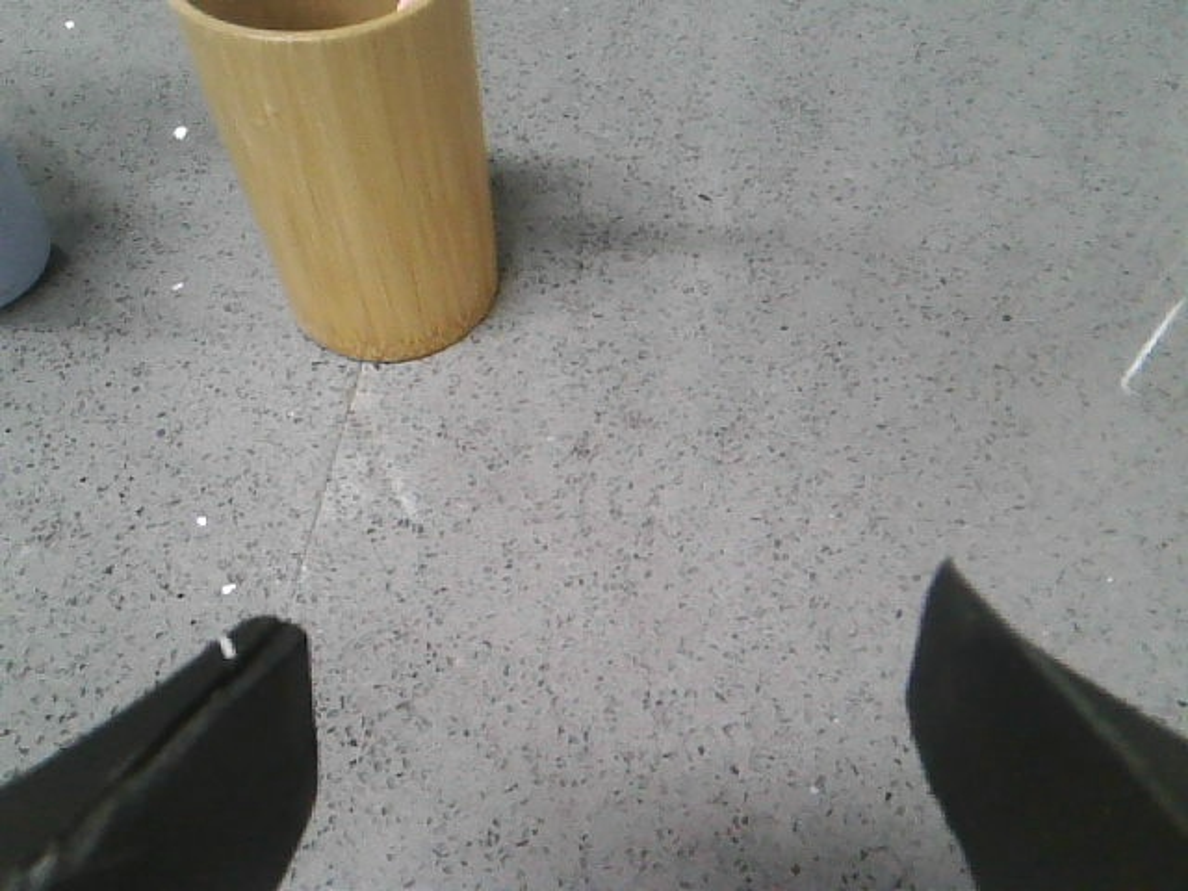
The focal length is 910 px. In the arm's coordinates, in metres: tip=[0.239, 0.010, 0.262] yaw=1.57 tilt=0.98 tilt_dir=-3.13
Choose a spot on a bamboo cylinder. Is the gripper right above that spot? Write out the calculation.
Bamboo cylinder: at (344, 103)
Where the gripper would land: (628, 885)
Error right in the picture ≈ -0.069 m
Error up in the picture ≈ 0.170 m
Picture right, in the arm's axes = (cos(yaw), sin(yaw)) = (cos(1.57), sin(1.57)) = (0.001, 1.000)
Picture up, in the arm's axes = (-sin(yaw), cos(yaw)) = (-1.000, 0.001)
Move = error right × picture right + error up × picture up = -0.069 × (0.001, 1.000) + 0.170 × (-1.000, 0.001) = (-0.170, -0.069) m
Target = tip + move = (0.239, 0.010) + (-0.170, -0.069) = (0.069, -0.059) m
Length of the move = √((-0.170)² + (-0.069)²) = 0.183 m
Lined up (within 0.02 m)? 0.183 ≥ 0.02, so no
